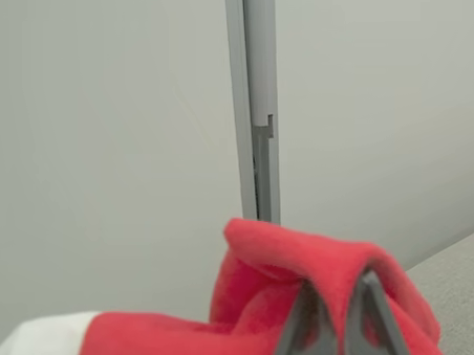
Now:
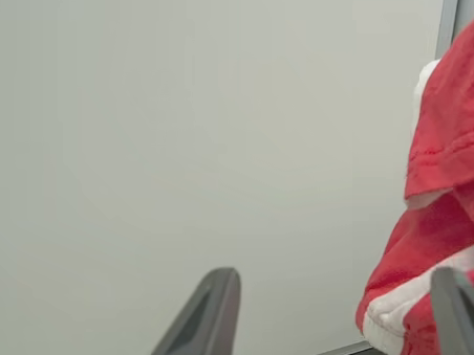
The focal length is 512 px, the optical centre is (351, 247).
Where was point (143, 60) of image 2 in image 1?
out of view
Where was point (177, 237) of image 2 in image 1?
out of view
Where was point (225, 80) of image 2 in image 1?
out of view
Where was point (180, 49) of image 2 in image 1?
out of view
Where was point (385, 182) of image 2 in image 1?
[199, 220]
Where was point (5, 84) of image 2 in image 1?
out of view
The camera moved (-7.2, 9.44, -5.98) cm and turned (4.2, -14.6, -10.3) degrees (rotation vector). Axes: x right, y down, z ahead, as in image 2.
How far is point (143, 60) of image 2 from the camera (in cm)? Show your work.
Same point in image 1: out of view, so can't triangulate
Depth ≈ 54.8 cm
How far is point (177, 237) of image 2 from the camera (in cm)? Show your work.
Same point in image 1: out of view, so can't triangulate
Depth ≈ 64.8 cm
